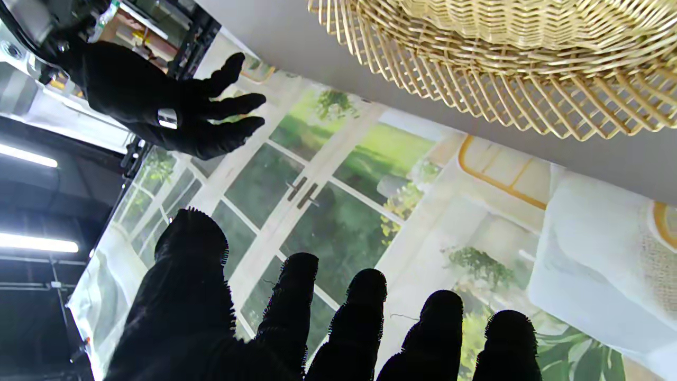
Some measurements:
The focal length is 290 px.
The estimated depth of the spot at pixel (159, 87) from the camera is 11.4 in.
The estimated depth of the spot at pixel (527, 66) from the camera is 10.1 in.
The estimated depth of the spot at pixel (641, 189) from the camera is 15.0 in.
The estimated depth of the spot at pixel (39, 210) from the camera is 121.7 in.
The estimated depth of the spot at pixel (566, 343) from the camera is 16.2 in.
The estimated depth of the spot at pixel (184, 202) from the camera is 36.9 in.
